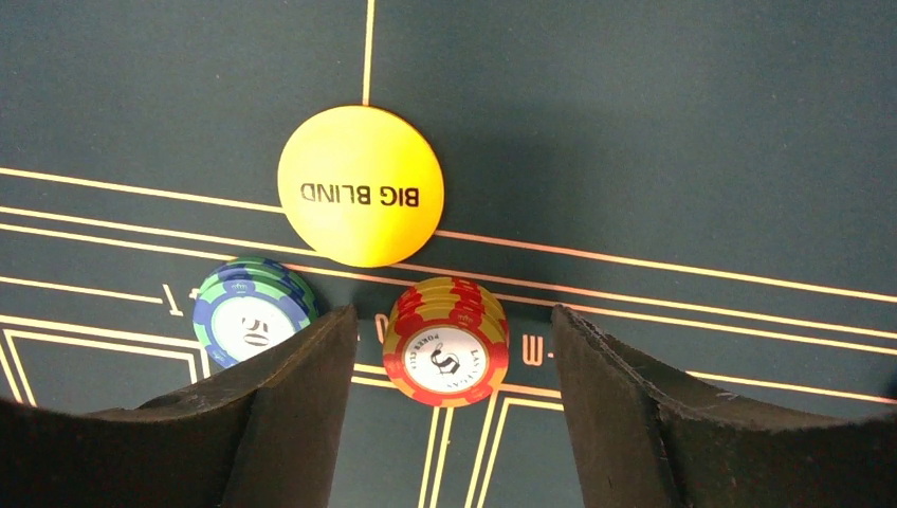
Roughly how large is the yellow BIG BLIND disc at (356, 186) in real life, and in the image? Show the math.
Real size: about 4.8 cm
Edge pixels: (278, 186), (443, 186)
Size in pixels = 443 - 278 = 165 px
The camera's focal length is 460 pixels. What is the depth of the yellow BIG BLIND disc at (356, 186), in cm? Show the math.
Depth = focal length * real size / size in pixels = 460 * 4.8 / 165 = 13.4 cm
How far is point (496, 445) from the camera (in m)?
0.181
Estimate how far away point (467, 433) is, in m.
0.178
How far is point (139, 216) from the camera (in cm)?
14.2
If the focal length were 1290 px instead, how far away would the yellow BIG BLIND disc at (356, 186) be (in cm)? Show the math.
Depth = focal length * real size / size in pixels = 1290 * 4.8 / 165 = 37.5 cm
